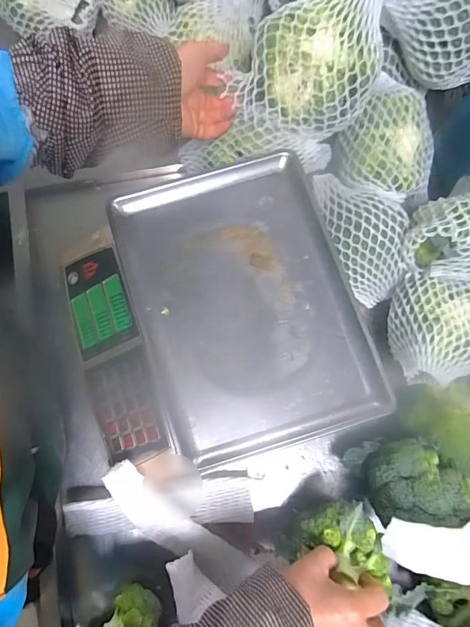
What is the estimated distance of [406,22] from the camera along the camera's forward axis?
49.6cm

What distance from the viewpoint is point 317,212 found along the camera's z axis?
19.31 inches

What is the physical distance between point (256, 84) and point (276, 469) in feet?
1.569

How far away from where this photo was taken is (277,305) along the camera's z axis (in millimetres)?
459

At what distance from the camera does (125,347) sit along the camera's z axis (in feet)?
1.539

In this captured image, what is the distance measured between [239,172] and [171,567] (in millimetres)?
468

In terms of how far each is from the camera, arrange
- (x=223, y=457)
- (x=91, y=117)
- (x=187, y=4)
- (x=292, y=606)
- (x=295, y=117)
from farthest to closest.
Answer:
(x=187, y=4), (x=295, y=117), (x=223, y=457), (x=91, y=117), (x=292, y=606)

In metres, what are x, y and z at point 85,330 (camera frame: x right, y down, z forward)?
(-0.206, 0.026, 0.499)

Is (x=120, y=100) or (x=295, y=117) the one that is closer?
(x=120, y=100)

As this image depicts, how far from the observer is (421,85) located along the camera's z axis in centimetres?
56.7

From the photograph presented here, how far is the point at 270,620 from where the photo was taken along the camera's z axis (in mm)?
306

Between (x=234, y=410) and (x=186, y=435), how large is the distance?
0.198 ft

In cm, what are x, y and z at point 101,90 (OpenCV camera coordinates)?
(-12.5, -20.0, 36.0)

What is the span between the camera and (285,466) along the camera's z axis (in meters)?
0.512

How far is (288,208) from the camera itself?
19.45 inches

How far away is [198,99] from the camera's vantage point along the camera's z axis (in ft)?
1.594

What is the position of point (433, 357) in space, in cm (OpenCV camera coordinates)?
(22.5, 5.5, 47.0)

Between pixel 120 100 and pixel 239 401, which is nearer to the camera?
pixel 120 100

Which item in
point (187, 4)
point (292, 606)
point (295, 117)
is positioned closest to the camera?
point (292, 606)

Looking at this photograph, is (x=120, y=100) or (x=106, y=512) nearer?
(x=120, y=100)

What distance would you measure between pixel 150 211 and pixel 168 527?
15.44 inches

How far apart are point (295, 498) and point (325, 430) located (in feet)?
0.522

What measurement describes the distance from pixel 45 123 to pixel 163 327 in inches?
8.92
